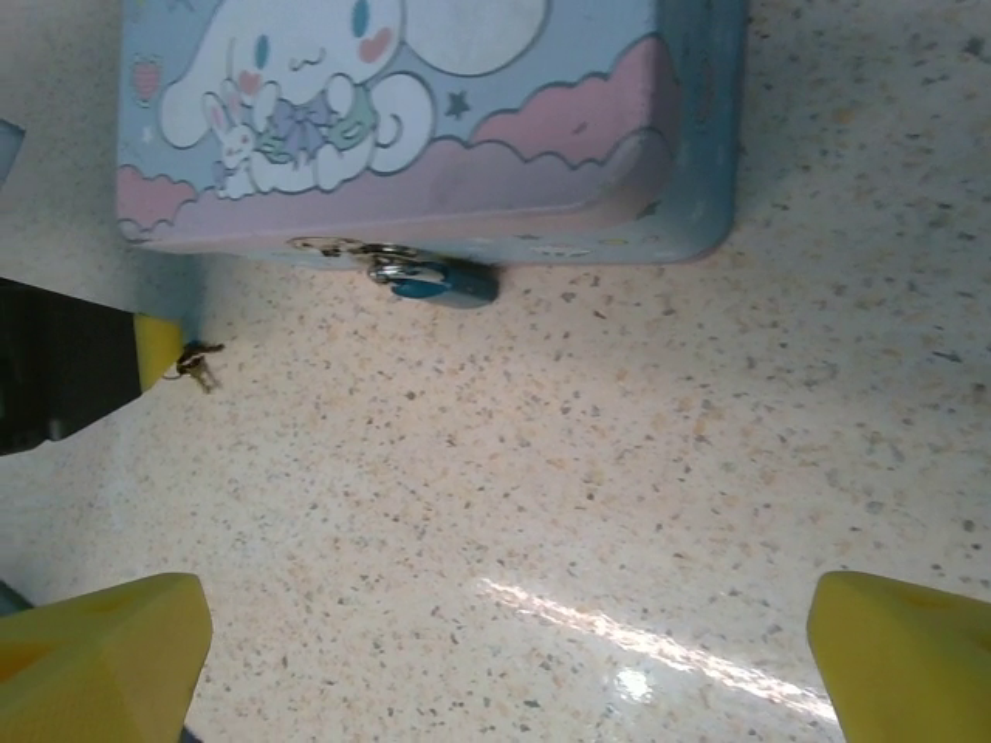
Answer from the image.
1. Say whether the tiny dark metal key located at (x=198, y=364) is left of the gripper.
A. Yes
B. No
A
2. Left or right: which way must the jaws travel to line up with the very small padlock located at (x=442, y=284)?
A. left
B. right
A
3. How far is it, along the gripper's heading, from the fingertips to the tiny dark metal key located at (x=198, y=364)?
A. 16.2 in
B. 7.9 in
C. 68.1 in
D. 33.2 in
B
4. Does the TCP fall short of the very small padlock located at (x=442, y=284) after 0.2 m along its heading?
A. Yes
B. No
B
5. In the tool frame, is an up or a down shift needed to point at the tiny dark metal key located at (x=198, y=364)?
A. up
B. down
B
